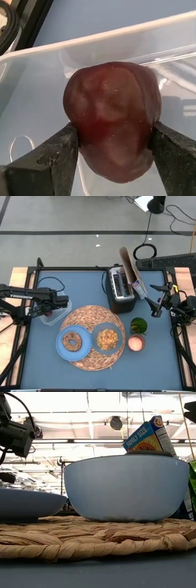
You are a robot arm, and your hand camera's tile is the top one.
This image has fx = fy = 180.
Input: What left/right and up/down correction puts the fruit at (112, 117) dead ahead of the jaws, in centimeters?
Output: 0.3 to the left, 1.8 up
Input: what is distance of the fruit at (112, 117) to the camera
[centimeters]
Output: 8.5
